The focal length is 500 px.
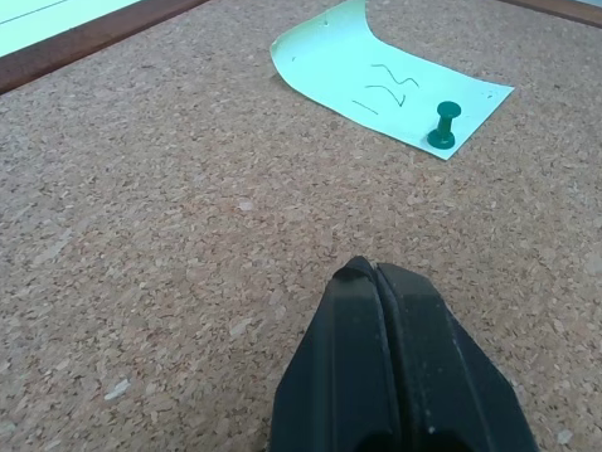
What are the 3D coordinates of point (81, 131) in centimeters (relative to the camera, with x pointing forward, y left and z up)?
(15.2, 6.5, 2.8)

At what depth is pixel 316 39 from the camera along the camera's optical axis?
189mm

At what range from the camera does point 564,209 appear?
13.0cm

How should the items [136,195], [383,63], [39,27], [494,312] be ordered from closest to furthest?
[494,312] < [136,195] < [383,63] < [39,27]

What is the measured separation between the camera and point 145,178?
13.7 cm

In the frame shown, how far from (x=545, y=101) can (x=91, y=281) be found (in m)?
0.153

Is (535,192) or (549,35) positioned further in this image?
(549,35)

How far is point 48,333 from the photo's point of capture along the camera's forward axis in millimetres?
103

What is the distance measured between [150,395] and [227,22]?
162mm

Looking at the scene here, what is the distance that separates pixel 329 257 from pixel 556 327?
0.173 ft

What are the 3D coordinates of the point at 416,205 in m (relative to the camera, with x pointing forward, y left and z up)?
(0.130, -0.031, 0.005)

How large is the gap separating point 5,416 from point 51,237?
4.4 centimetres

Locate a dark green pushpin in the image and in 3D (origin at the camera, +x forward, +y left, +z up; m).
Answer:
(442, 125), at (0.142, -0.041, 0.029)

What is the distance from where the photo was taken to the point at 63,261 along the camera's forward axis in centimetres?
11.7

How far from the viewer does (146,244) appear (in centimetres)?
12.0

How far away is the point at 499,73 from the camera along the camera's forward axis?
0.180 meters

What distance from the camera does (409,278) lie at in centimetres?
8.8

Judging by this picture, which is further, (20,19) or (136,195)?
(20,19)
